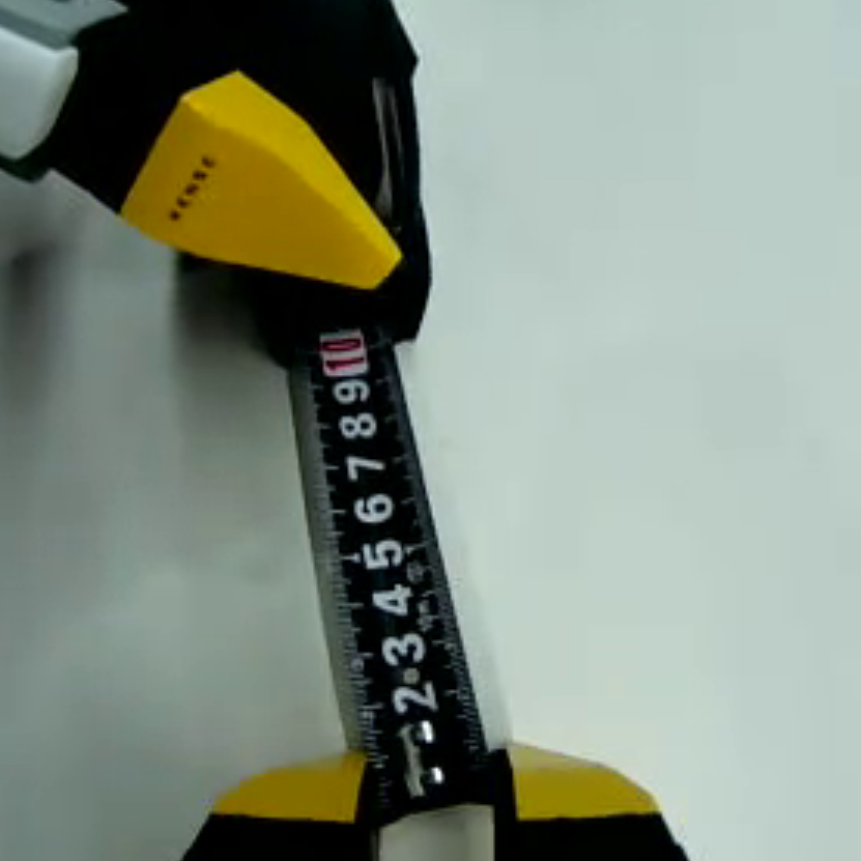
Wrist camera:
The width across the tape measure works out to 23 mm.
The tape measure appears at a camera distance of 115 mm.
